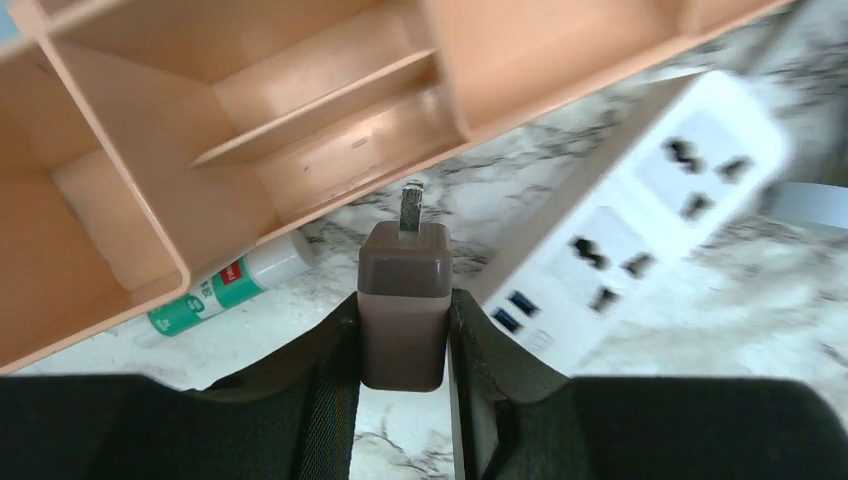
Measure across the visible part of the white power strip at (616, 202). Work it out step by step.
Physical size ≈ 5.3 cm
Edge pixels: (579, 166), (678, 261)
Size in pixels = sqrt((678 - 579)^2 + (261 - 166)^2) = 137 px
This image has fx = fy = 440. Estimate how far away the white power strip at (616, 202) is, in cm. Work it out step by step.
Depth = focal length * physical size / size in pixels = 440 * 5.3 / 137 = 17.0 cm
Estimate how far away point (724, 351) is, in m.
0.211
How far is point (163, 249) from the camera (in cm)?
18.6
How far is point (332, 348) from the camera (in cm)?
9.2
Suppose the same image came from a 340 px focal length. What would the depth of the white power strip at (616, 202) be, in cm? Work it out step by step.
Depth = focal length * physical size / size in pixels = 340 * 5.3 / 137 = 13.2 cm
